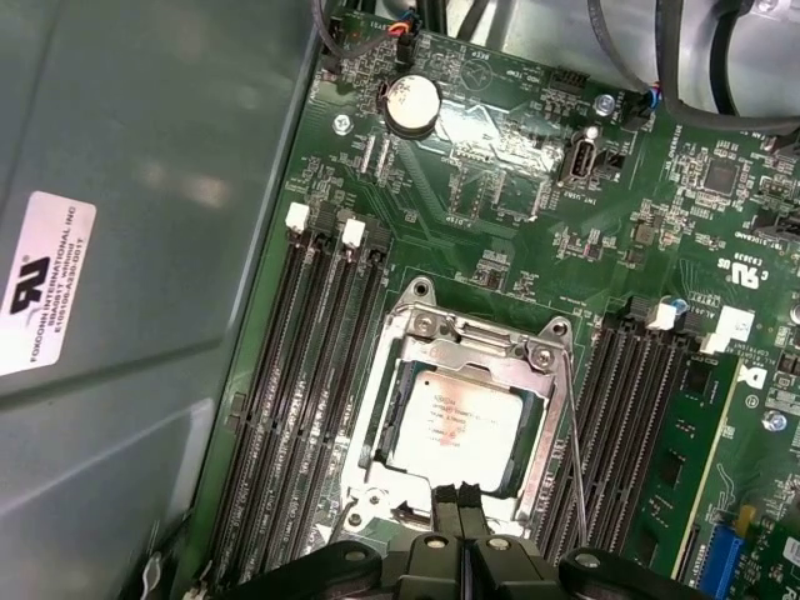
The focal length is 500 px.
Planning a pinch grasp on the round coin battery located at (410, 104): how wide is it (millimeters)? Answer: I'd say 22 mm.
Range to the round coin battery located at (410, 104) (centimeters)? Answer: I'd say 18.3 cm.
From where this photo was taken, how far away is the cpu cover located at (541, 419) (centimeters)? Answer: Somewhere near 18.9 cm.
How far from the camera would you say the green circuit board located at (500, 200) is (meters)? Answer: Its depth is about 0.191 m.
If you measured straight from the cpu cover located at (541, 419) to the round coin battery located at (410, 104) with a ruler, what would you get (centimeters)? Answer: It comes to 12.9 cm.
